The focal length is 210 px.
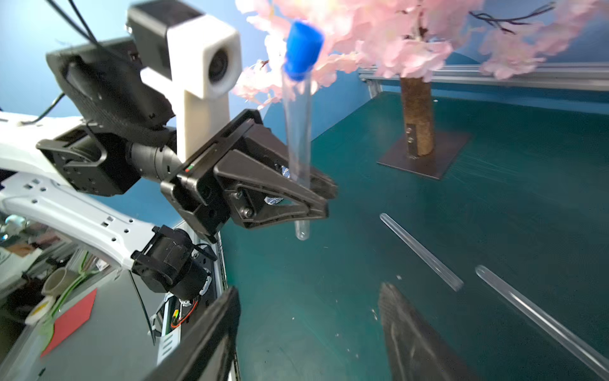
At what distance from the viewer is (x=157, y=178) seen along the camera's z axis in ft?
0.649

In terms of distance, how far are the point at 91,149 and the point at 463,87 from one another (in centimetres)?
74.7

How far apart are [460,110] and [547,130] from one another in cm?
17.8

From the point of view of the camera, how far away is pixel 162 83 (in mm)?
124

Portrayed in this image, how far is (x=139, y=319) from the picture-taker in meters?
0.460

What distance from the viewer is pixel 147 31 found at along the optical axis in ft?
0.350

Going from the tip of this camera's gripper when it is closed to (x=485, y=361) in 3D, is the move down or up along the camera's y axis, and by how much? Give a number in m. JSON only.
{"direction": "down", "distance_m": 0.129}

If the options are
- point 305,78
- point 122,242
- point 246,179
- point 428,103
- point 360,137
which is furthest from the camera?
point 360,137

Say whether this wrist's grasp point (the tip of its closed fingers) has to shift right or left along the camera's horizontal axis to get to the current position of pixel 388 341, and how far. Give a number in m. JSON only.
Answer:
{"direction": "right", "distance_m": 0.033}

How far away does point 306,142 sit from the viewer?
0.426 feet

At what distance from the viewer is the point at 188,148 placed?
0.469ft

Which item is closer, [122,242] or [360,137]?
[122,242]

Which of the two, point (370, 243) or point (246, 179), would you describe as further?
point (370, 243)

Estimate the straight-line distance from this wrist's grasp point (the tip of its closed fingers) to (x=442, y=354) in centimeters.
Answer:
5.3

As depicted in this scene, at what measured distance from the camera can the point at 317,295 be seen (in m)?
0.346

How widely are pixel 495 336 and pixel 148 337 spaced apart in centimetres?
56.1

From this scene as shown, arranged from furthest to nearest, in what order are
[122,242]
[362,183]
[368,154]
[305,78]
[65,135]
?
1. [368,154]
2. [362,183]
3. [122,242]
4. [65,135]
5. [305,78]

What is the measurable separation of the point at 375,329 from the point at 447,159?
336mm

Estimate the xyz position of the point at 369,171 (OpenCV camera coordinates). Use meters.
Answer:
(0.156, -0.016, 0.514)

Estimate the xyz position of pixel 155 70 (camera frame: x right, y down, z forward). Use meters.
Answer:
(-0.084, -0.056, 0.120)

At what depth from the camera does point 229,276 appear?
0.450m

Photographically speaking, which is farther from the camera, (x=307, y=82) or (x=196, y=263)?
(x=196, y=263)

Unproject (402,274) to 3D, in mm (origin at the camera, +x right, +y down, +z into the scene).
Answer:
(145, 133, 318)

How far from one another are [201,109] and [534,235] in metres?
0.420

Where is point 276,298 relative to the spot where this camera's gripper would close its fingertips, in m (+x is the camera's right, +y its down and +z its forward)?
(-0.050, 0.144, 0.275)

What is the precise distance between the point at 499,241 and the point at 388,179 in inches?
8.22

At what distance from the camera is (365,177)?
50.2 centimetres
